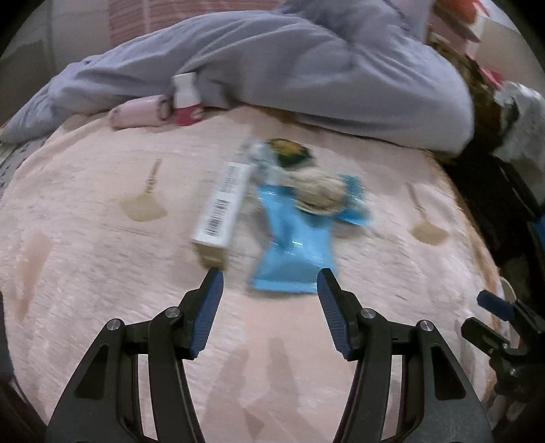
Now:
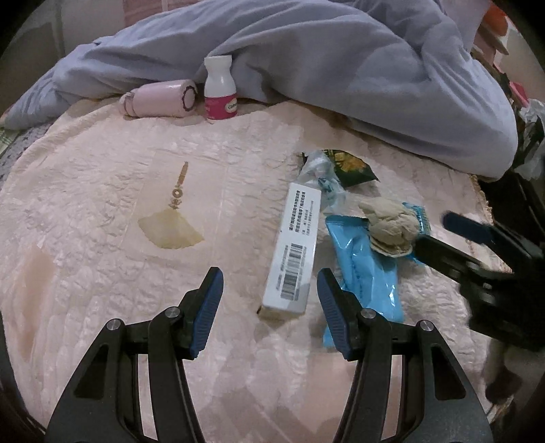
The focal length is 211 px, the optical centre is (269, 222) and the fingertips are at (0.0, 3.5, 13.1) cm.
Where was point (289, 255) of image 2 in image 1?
[216, 206]
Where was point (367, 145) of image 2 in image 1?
[313, 135]
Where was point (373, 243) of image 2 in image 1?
[301, 204]
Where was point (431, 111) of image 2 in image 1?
[360, 94]
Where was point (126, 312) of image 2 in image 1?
[106, 269]
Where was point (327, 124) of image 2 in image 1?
[277, 121]
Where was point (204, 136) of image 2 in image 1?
[174, 138]
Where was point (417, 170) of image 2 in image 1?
[360, 150]
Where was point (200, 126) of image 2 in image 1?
[171, 131]
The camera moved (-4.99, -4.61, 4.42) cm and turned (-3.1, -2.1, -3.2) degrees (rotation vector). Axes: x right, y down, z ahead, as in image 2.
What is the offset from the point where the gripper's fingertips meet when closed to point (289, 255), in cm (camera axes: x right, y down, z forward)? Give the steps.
Match in image 1: (216, 206)
Lens distortion: small
Corrected for the turn = (216, 206) rotated by (3.1, 2.1, 3.2) degrees = (225, 192)
Parallax in x = 225 - 289 = -64 px
Pixels from centre = 225 - 269 = -44 px
Depth = (focal length * move right - pixels from centre * move ahead) / parallax = (211 * (-4.99) - (-44) * 4.42) / (-64) = (-1052.89 - (-194.48)) / (-64) = -858.41 / (-64) = 13.4 cm
Right of the camera = (x - centre x) * depth / focal length = (289 - 269) * 13.4 / 211 = 1.3 cm
Down from the camera = (y - centre y) * depth / focal length = (255 - 222) * 13.4 / 211 = 2.1 cm
Offset = (right, down, depth) - fingertips = (1.3, 2.1, 13.4) - (0.0, 3.5, 13.1) = (1.3, -1.4, 0.3) cm
Between the fingers? maybe
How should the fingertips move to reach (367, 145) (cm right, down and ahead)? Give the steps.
Match in image 1: (313, 135)
Lens distortion: too large to triangulate
Estimated depth: about 26.4 cm
Right of the camera: about 14.0 cm
Down from the camera: about -11.0 cm
Offset = (right, down, depth) - fingertips = (14.0, -11.0, 26.4) - (0.0, 3.5, 13.1) = (14.0, -14.5, 13.3) cm
Between the fingers? no
